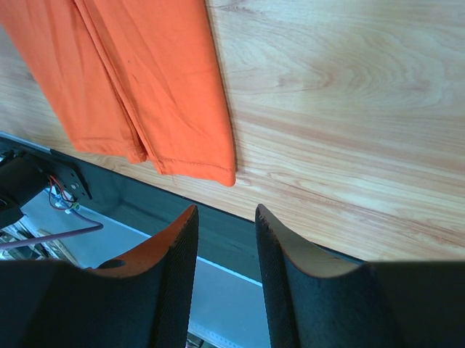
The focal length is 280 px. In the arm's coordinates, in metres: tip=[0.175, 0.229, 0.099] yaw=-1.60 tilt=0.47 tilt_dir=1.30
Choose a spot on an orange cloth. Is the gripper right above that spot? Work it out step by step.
Orange cloth: at (125, 70)
Where the gripper would land: (280, 127)
Error right in the image ≈ -0.134 m
Error up in the image ≈ 0.021 m
Image right, in the arm's axes = (cos(yaw), sin(yaw)) = (cos(-1.60), sin(-1.60)) = (-0.029, -1.000)
Image up, in the arm's axes = (-sin(yaw), cos(yaw)) = (1.000, -0.029)
Move = error right × image right + error up × image up = -0.134 × (-0.029, -1.000) + 0.021 × (1.000, -0.029) = (0.025, 0.133) m
Goal = tip + move = (0.175, 0.229) + (0.025, 0.133) = (0.200, 0.362) m
Distance to move = √(0.025² + 0.133²) = 0.135 m
Lined up (within 0.02 m)? 0.135 ≥ 0.02, so no
